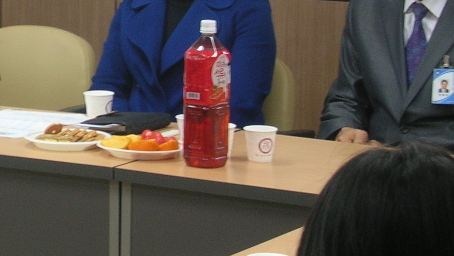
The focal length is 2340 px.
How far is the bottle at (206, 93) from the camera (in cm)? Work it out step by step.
Edges: (208, 19), (205, 167)
Real size: about 30.9 cm
Apparent size = sqrt((208 - 205)^2 + (167 - 19)^2) = 148 px
Distance from the camera = focal length * real size / apparent size = 2340 * 30.9 / 148 = 488.6 cm
